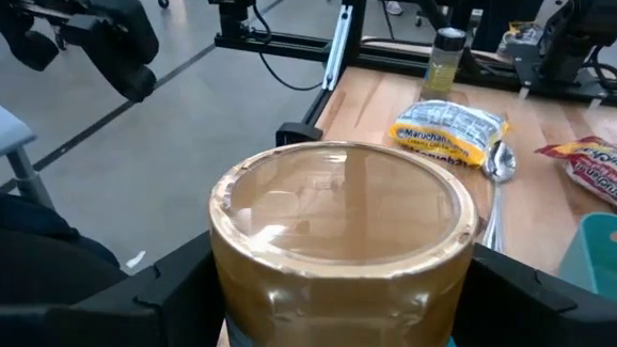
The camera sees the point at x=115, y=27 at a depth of 294 millimeters.
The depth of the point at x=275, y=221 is 84 millimeters.
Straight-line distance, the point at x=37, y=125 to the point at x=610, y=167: 2471 millimeters.
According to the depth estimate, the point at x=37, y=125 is 1950 millimeters from the camera.
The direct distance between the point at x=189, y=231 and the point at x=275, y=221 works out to 1417 millimeters.
